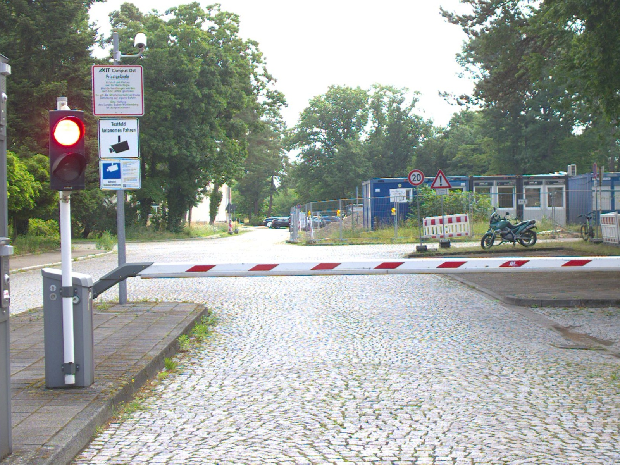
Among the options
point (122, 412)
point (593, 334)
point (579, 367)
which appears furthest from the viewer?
point (593, 334)

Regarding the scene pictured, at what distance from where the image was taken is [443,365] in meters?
13.0

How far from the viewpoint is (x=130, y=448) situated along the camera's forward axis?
8.53 m

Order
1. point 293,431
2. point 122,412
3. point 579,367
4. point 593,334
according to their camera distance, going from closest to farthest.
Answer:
point 293,431 → point 122,412 → point 579,367 → point 593,334

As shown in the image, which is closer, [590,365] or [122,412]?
[122,412]

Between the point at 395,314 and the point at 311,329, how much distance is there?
3.03 m

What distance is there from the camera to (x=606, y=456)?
823 cm

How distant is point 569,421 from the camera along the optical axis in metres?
9.31

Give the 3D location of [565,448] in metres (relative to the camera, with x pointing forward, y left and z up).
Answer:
(8.33, -1.60, -1.35)

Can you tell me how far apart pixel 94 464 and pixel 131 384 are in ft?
8.70

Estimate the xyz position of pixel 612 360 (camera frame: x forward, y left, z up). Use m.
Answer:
(13.90, -3.17, -1.33)

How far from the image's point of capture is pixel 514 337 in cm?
1697

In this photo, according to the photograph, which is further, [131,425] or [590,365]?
[590,365]

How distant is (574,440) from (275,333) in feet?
27.2

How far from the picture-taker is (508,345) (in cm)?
1549

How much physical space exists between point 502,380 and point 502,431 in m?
2.94

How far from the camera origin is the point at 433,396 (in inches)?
423

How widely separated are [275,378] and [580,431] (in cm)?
370

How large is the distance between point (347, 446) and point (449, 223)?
49936 millimetres

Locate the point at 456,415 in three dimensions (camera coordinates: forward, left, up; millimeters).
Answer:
(9642, -1062, -1322)

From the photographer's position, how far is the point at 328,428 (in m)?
9.03

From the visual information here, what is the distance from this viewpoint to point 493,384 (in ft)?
37.8
